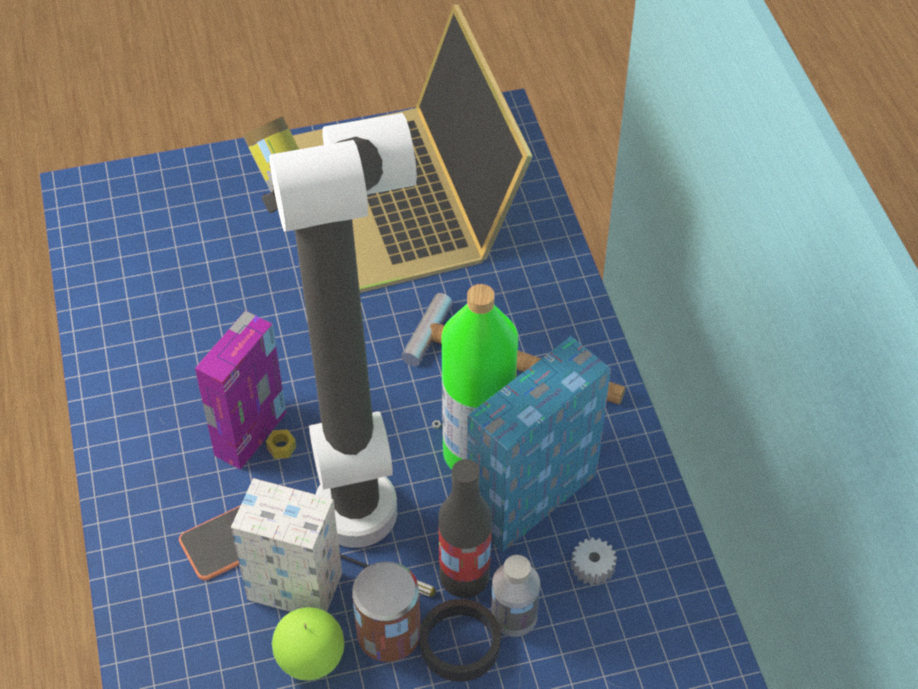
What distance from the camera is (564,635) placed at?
180.1cm

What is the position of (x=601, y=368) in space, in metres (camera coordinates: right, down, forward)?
(0.163, 0.028, 1.758)

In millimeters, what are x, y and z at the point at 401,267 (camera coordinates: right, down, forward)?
(-80, -106, 2129)

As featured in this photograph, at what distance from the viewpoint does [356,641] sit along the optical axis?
70.71 inches

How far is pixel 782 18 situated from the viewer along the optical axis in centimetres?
371.7

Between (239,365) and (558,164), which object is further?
(558,164)

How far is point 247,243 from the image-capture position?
217.2 cm

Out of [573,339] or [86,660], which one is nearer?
[573,339]

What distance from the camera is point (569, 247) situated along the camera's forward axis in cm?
216.8

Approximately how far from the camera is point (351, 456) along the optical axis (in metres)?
1.753

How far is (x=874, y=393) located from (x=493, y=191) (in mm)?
616

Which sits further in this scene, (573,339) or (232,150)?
(232,150)

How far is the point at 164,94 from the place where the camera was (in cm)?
355.2

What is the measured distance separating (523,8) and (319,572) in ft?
7.522

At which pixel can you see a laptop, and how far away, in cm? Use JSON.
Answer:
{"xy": [450, 172], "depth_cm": 221.8}

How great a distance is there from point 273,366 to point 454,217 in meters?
0.417

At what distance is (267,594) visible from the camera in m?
1.800

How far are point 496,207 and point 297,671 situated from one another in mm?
703
